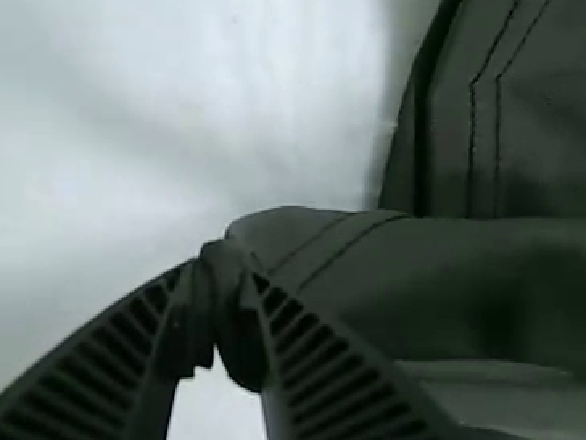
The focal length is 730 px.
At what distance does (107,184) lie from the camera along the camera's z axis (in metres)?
0.178

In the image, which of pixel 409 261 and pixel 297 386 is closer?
pixel 297 386

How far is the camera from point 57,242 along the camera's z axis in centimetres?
18.4

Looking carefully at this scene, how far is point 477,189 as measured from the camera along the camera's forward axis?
0.551 ft

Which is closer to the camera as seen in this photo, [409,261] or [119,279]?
[409,261]

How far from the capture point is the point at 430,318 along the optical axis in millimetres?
155

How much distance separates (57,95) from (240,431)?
105mm

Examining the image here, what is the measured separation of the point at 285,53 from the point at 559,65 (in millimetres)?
60

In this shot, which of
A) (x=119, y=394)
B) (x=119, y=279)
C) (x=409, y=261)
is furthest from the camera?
(x=119, y=279)

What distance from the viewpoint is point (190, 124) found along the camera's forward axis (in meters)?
0.172

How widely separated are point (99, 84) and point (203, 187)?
0.115 ft

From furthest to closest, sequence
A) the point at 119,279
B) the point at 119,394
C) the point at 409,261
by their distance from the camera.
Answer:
the point at 119,279 → the point at 409,261 → the point at 119,394

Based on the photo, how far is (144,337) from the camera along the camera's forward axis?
0.355ft

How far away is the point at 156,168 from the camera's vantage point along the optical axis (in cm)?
17.6

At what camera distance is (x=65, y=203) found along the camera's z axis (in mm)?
180

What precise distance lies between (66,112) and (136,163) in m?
0.020

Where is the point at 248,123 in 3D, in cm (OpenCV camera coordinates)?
(-1.1, -2.3, 17.2)

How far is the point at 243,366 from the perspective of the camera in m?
0.121

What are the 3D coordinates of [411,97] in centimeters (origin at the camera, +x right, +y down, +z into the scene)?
(2.7, -2.8, 16.8)

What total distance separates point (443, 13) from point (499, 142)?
31mm

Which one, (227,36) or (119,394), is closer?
(119,394)

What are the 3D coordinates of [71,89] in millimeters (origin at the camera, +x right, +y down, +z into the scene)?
(-52, -31, 168)
